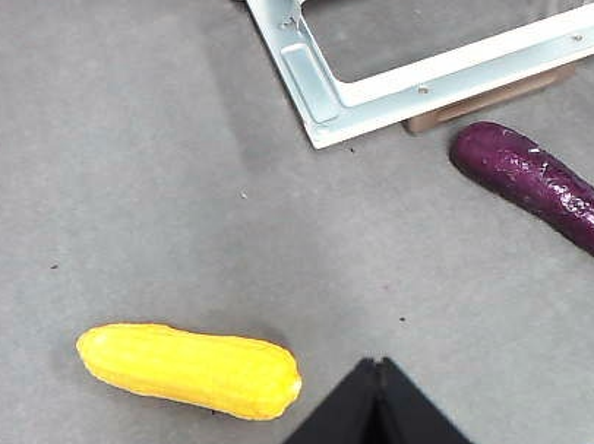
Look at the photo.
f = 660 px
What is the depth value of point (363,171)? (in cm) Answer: Depth: 48.1 cm.
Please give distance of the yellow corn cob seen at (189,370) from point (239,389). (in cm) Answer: The distance is about 3.0 cm.
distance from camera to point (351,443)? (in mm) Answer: 94 mm.
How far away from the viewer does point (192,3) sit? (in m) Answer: That's 0.564 m.
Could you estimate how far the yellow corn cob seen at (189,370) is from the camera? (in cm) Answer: It's about 38.1 cm away.
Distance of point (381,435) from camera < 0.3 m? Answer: yes
